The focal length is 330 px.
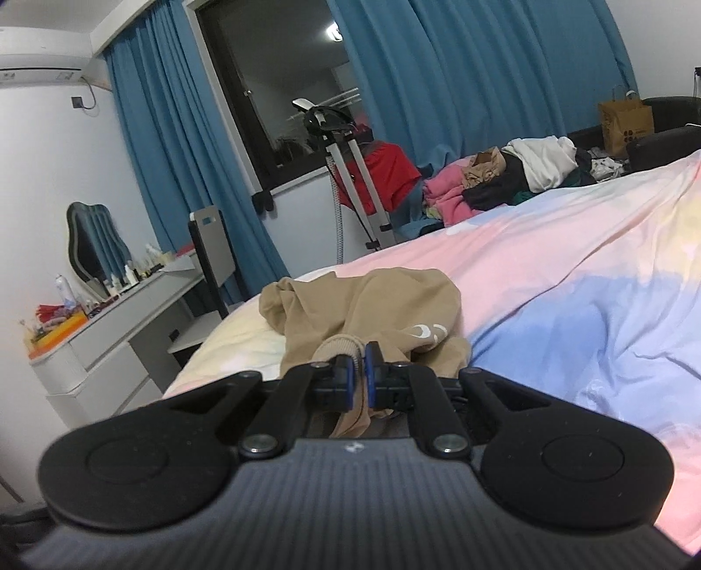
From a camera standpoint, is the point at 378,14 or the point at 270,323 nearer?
the point at 270,323

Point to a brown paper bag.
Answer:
(627, 121)

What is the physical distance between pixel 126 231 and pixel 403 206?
5.162 ft

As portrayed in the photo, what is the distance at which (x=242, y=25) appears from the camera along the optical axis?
1.503 metres

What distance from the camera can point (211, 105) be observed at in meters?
1.523

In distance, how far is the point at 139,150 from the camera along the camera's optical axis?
1624 mm

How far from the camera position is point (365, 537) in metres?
0.038

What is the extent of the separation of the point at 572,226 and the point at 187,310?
6.804ft

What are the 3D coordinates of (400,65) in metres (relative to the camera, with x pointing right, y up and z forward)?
(0.213, 1.004, 1.332)

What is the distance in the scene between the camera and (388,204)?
1.338m

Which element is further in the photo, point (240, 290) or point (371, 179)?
point (240, 290)

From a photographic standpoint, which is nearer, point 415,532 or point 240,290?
point 415,532

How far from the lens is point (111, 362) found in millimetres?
934

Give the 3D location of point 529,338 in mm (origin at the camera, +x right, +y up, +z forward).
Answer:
(175, -64, 291)

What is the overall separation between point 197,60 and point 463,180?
1.617m

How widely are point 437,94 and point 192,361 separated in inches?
59.01

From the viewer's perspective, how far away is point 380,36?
1.269 m

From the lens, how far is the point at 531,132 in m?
1.364
